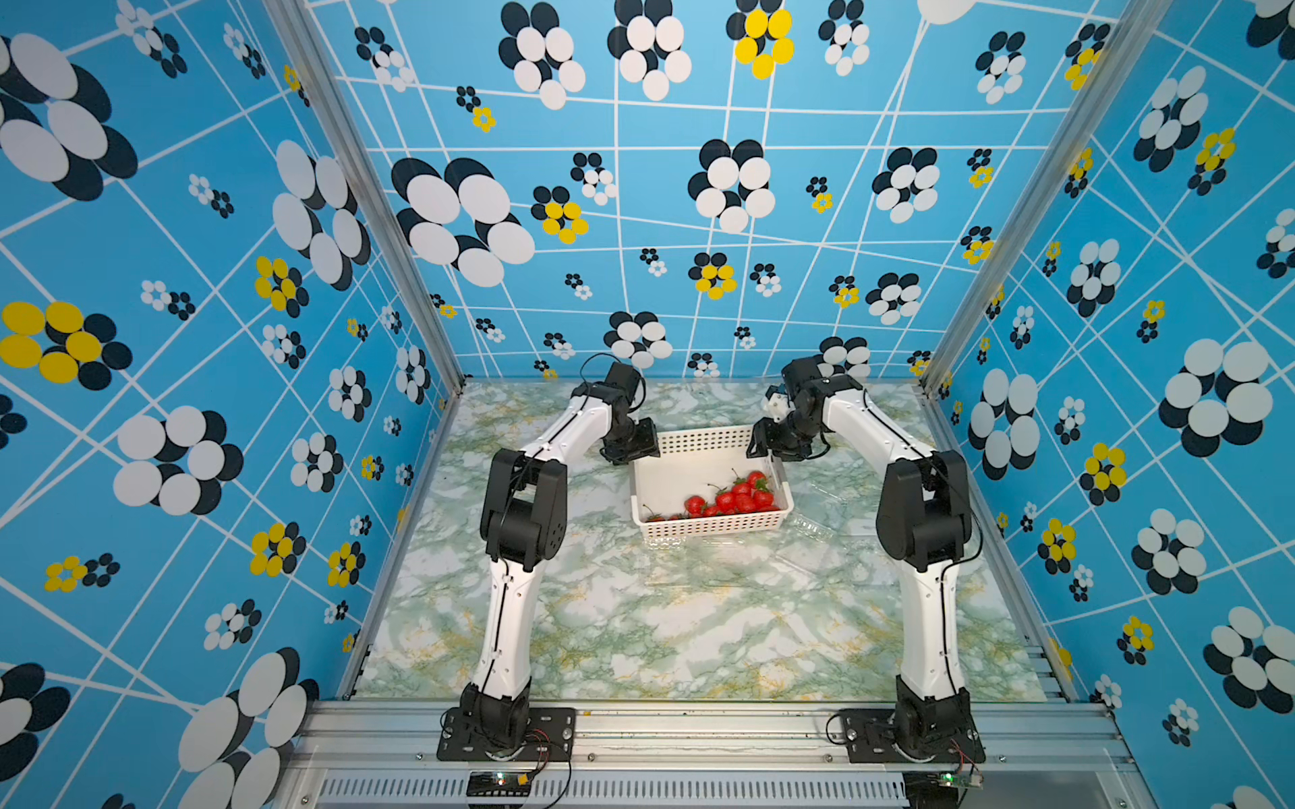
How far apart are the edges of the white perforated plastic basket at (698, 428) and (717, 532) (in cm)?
22.4
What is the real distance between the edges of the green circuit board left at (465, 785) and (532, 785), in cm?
10.1
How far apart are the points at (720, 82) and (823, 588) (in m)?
0.869
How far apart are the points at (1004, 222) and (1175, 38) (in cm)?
30.9
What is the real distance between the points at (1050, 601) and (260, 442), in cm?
131.8
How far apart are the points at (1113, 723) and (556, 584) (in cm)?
91.4
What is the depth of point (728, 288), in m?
1.076
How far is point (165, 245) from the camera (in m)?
0.550
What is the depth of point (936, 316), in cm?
111.4
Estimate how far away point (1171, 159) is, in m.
0.675
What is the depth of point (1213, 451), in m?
0.625
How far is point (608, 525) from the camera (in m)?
0.982
